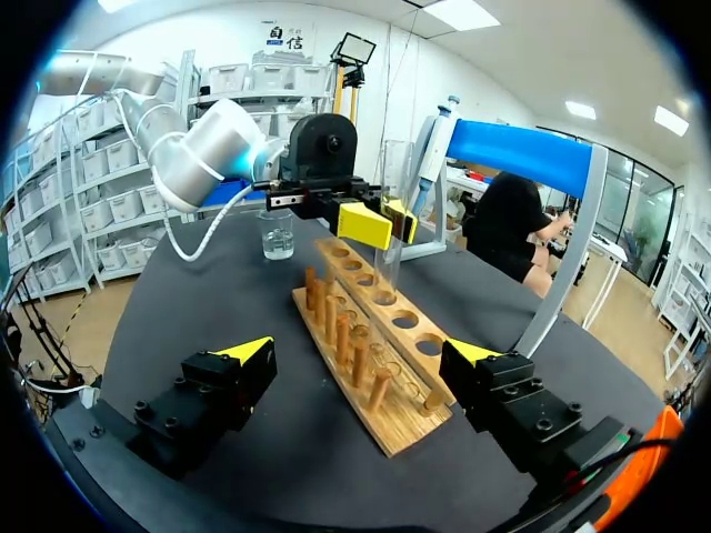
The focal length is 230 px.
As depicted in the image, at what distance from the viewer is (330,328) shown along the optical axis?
0.227 m

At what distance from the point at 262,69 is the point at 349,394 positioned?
1.945 meters

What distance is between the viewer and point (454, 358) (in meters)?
0.089

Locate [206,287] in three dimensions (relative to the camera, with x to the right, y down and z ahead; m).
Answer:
(-0.249, 0.044, 0.318)

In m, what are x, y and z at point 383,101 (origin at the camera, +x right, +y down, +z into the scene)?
(0.270, -1.793, 2.213)

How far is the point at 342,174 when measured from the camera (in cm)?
23.9

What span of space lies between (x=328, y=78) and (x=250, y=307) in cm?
185.5

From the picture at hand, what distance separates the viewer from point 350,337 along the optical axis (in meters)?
0.248

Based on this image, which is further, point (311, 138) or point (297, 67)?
point (297, 67)

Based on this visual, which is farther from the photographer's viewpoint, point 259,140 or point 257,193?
point 257,193

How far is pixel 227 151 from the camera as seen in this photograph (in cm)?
23.6

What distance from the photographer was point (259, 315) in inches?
11.08

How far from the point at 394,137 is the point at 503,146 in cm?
263.3

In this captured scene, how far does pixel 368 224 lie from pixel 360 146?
251.3 cm

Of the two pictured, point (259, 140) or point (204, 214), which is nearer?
point (259, 140)

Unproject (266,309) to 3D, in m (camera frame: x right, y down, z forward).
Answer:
(-0.127, 0.067, 0.294)

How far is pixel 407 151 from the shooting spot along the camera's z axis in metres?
0.138

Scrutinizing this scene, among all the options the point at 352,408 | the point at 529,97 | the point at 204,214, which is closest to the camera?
the point at 352,408

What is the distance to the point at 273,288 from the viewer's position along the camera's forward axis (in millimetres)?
338

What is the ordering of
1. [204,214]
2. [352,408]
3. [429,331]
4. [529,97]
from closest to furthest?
[429,331] < [352,408] < [204,214] < [529,97]

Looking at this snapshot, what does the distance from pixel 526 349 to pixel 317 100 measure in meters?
2.136

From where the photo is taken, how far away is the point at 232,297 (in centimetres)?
30.7

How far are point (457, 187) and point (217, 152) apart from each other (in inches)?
78.74
